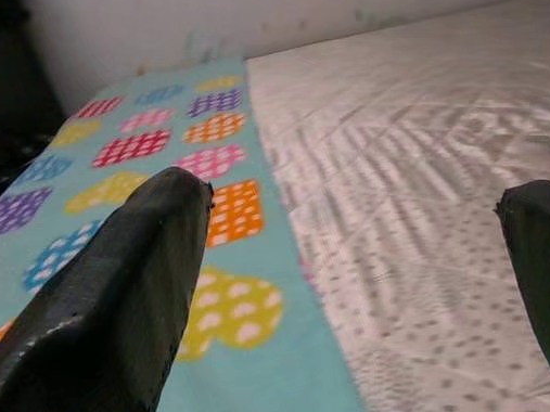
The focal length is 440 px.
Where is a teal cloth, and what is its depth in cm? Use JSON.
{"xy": [283, 386], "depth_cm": 31.5}
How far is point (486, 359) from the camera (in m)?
0.310
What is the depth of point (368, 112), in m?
0.767
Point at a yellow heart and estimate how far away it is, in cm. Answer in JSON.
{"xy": [115, 189], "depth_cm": 67.1}
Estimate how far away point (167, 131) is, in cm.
86.3
